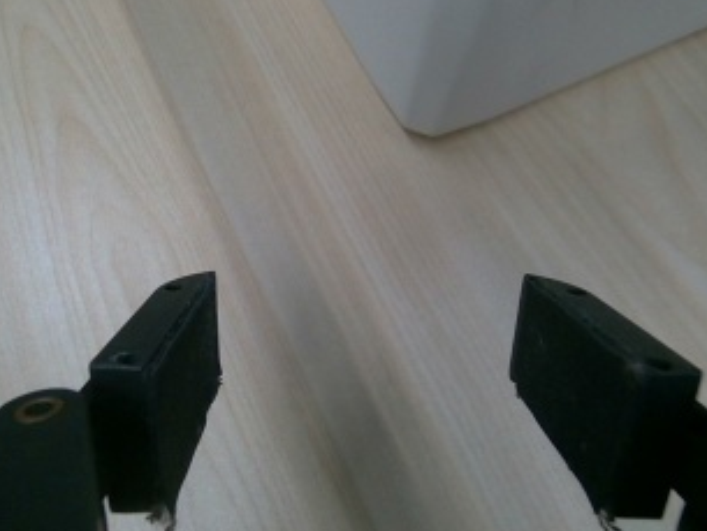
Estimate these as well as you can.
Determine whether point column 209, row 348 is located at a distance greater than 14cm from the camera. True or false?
false

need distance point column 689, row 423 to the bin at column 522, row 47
approximately 10.9cm

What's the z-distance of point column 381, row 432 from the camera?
approximately 14.6cm

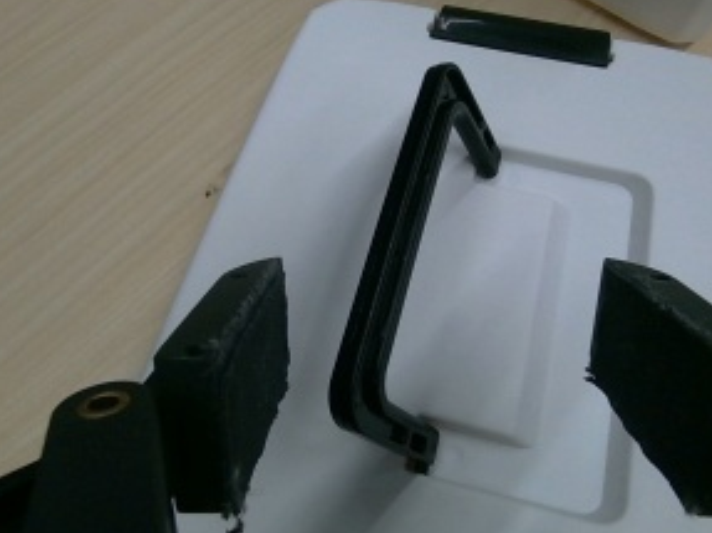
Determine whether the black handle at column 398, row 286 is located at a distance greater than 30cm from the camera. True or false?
false

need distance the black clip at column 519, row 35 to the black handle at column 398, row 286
approximately 12.9cm

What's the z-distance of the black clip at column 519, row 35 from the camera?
approximately 20.1cm

